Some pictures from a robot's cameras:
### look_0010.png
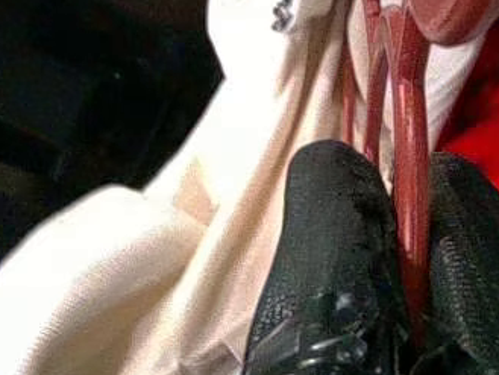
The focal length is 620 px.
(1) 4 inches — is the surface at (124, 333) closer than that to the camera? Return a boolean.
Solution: False
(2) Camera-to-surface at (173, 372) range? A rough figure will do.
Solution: About 9 inches from the camera.
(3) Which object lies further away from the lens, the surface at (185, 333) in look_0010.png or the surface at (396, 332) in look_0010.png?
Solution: The surface at (185, 333) in look_0010.png is further.
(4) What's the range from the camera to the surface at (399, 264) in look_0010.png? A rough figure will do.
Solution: Around 3 inches.
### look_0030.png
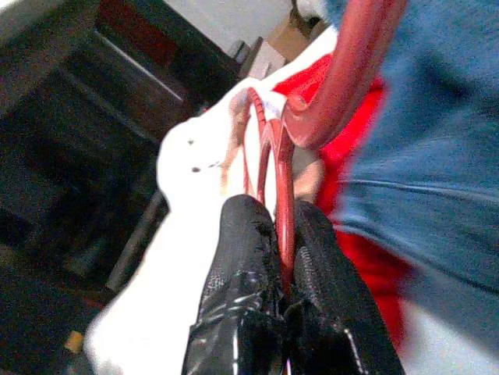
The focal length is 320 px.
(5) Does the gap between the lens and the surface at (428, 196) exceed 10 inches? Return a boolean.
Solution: False
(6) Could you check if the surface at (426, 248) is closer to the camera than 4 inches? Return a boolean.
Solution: False
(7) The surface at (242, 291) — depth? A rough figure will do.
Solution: It's about 2 inches away.
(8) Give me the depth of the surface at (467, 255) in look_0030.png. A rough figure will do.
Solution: I'd estimate 5 inches.
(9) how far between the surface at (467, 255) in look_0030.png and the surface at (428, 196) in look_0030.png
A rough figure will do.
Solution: Close to 1 inch.
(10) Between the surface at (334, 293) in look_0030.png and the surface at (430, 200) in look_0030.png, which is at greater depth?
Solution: The more distant is the surface at (430, 200) in look_0030.png.
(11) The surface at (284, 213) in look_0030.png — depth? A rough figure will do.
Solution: Looks like 3 inches.
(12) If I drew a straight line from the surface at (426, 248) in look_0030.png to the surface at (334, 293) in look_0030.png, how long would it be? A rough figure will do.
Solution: It's about 4 inches.
